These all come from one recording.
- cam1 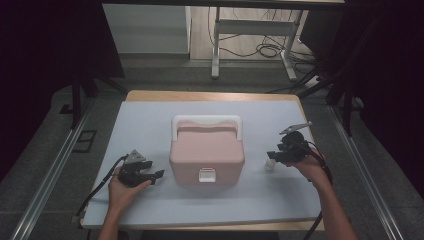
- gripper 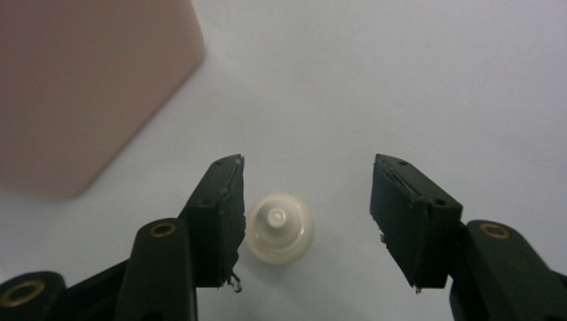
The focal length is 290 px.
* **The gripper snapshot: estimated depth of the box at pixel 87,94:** 143 mm
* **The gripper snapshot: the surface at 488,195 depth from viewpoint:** 178 mm
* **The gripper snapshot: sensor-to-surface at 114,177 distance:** 184 mm
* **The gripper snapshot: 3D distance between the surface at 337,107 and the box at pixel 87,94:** 145 mm
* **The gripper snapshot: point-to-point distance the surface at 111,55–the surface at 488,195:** 227 mm
